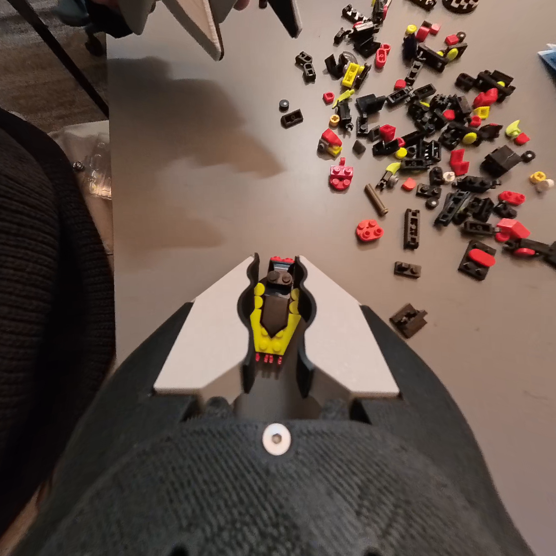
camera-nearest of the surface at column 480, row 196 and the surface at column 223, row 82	surface at column 480, row 196
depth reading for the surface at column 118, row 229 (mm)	167
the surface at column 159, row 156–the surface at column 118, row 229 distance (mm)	65
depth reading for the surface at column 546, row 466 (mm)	129
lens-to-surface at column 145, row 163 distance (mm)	181
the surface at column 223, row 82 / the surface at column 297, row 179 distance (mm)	113
